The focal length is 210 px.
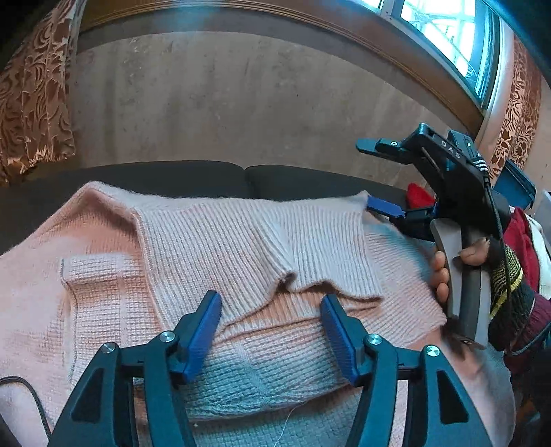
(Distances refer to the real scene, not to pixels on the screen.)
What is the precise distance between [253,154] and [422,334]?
52.9 cm

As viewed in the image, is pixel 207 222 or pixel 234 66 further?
pixel 234 66

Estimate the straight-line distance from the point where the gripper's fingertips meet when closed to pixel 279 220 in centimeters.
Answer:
4.5

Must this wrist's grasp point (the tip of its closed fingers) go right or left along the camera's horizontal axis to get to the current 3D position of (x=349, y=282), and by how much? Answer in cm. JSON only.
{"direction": "right", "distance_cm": 4.8}

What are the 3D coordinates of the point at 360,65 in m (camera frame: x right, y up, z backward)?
(0.229, 0.447, -0.391)

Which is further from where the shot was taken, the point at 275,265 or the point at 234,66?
the point at 234,66

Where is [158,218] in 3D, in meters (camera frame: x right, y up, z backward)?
(-0.071, 0.010, -0.118)

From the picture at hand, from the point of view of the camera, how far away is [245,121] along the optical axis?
463mm

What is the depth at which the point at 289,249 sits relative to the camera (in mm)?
125

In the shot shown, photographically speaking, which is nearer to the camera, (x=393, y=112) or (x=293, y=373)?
(x=293, y=373)

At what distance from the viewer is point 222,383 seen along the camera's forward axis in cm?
7.8

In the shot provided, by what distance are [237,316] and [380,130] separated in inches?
26.64

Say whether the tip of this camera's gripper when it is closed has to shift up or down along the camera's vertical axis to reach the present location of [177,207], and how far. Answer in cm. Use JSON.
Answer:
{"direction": "up", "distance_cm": 5.4}

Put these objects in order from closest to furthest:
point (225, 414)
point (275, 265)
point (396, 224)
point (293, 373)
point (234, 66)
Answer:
1. point (225, 414)
2. point (293, 373)
3. point (275, 265)
4. point (396, 224)
5. point (234, 66)

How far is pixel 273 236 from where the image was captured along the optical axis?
12.7 centimetres

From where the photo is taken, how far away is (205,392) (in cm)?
7.2

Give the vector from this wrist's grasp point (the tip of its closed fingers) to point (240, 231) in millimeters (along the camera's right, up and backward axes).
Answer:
(-19, 37, 3)

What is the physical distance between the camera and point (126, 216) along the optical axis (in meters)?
0.114

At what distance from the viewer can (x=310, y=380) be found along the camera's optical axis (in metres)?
0.088

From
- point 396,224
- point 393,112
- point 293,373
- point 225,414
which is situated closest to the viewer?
point 225,414

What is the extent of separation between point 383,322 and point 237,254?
10.8 cm

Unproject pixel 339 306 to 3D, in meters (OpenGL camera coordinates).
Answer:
(0.033, -0.035, -0.097)

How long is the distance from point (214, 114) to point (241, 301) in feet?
1.546

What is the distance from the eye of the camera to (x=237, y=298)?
0.351 feet

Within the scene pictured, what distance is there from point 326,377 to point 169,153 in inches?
21.70

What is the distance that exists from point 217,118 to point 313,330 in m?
0.493

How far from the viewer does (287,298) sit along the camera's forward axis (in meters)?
0.114
